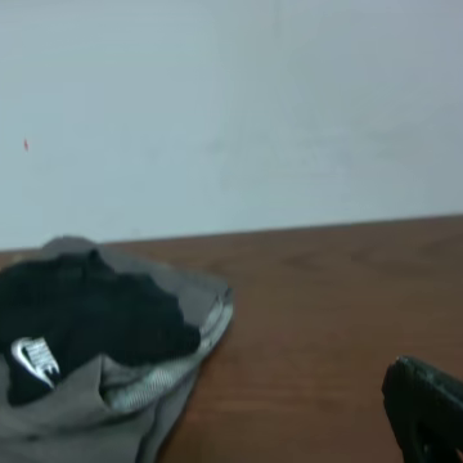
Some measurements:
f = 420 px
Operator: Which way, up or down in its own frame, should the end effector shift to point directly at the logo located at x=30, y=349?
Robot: Down.
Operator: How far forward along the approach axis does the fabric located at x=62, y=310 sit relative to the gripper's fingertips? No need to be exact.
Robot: About 22 cm.
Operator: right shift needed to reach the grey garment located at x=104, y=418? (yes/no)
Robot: No.
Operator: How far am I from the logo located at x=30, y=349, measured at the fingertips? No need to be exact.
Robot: About 25 cm.
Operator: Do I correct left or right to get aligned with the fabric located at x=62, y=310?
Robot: Left.
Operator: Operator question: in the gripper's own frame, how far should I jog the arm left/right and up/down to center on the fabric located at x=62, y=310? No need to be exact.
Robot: Left by 11 cm; down by 14 cm.
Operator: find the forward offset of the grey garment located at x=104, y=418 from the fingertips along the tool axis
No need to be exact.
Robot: About 12 cm.
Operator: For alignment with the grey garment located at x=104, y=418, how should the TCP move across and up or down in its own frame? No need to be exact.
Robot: Left by 6 cm; down by 16 cm.
